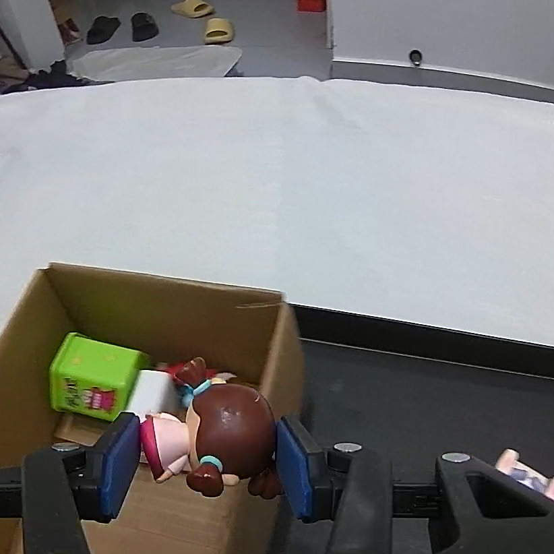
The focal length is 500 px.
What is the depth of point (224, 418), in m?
0.12
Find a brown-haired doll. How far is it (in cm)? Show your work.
Position in the image: (229, 418)
Edge pixels: (189, 433), (275, 424)
Size in pixels = √((275 - 189)² + (433 - 424)²) = 86 px
Real size ≈ 2.2 cm
Depth = focal length · real size / size in pixels = 500 · 2.2 / 86 = 12.8 cm
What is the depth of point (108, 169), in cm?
53.4
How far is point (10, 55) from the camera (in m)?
1.64
